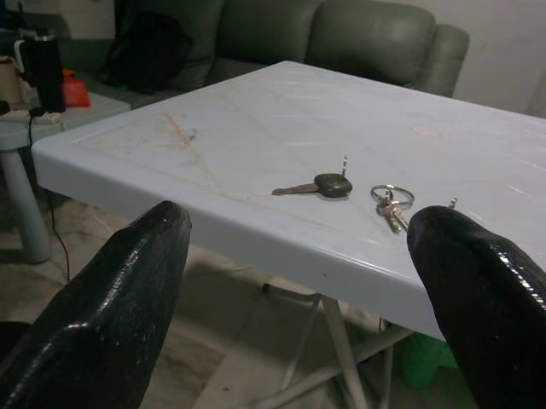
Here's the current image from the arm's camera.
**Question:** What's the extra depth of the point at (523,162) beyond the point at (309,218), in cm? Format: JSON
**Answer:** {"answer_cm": 20.6}

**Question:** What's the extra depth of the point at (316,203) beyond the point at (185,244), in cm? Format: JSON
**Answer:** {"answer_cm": 20.7}

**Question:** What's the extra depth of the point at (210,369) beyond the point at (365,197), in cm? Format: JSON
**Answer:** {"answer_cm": 57.6}

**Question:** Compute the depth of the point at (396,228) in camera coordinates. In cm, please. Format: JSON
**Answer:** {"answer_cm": 28.3}

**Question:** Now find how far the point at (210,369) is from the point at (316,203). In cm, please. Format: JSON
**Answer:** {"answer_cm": 76.8}

